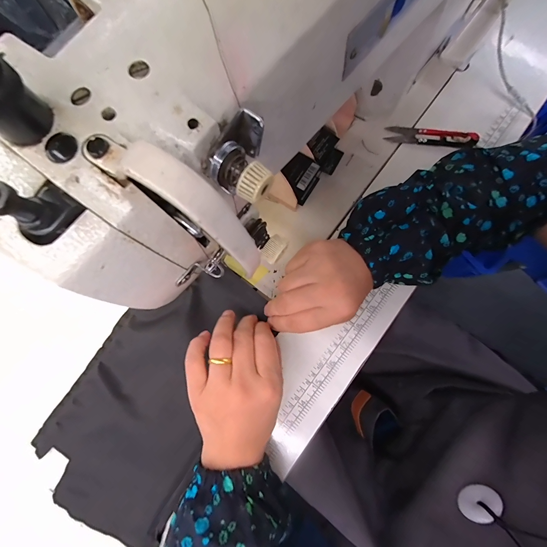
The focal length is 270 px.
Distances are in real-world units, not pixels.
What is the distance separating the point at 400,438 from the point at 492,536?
19.3 cm

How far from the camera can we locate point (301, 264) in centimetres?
24.0

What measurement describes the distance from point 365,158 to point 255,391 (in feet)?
0.963

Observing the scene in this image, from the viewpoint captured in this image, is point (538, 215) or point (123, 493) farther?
point (123, 493)

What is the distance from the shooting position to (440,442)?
0.320m

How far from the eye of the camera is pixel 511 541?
0.642ft

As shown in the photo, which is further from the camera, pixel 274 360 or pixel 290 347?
pixel 290 347

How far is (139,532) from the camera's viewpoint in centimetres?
26.5

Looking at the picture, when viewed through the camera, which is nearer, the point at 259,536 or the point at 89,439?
the point at 259,536

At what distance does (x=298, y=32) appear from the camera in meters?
0.107

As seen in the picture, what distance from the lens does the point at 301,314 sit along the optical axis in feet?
0.772

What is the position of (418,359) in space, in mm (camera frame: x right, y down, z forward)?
(222, 132, 412)

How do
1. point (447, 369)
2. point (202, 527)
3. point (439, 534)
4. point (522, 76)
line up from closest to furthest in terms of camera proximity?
point (202, 527) < point (439, 534) < point (447, 369) < point (522, 76)

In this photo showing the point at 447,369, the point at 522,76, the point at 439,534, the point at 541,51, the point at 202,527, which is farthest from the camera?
the point at 522,76

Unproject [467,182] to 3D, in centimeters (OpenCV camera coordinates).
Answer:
(18.5, -8.7, 25.7)

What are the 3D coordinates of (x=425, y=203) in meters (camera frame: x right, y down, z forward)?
(0.140, -0.065, 0.248)

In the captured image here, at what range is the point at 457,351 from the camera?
436 millimetres

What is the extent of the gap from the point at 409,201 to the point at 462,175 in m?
0.070

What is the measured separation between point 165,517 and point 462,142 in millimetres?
523

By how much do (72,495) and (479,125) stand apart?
0.611 meters

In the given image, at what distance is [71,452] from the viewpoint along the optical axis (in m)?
0.283

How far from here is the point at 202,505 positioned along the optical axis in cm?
21.2

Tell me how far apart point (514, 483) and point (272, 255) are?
27.5 cm
